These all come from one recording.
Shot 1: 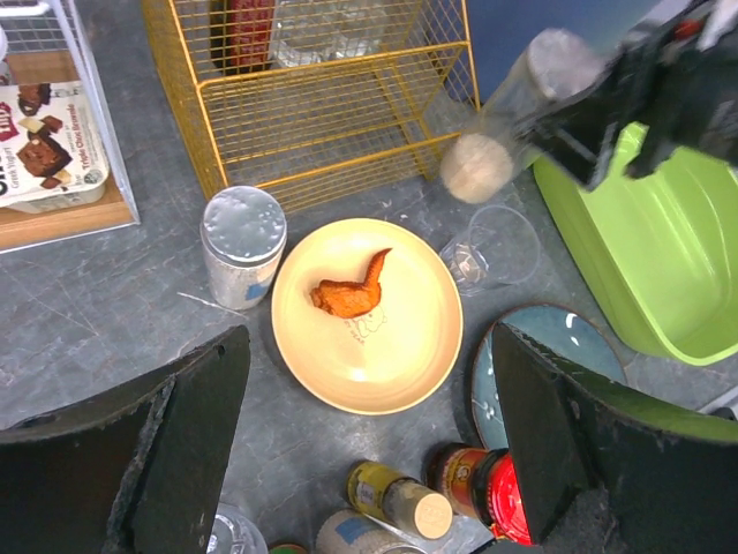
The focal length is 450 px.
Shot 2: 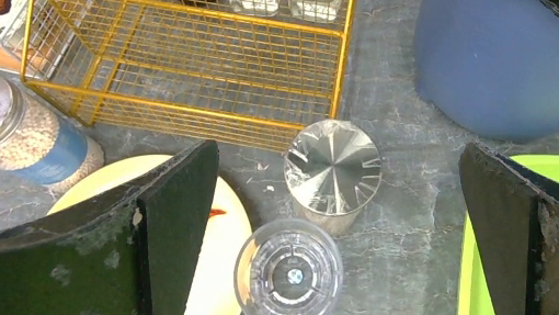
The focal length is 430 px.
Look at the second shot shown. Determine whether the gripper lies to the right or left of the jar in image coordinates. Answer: right
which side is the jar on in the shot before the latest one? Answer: right
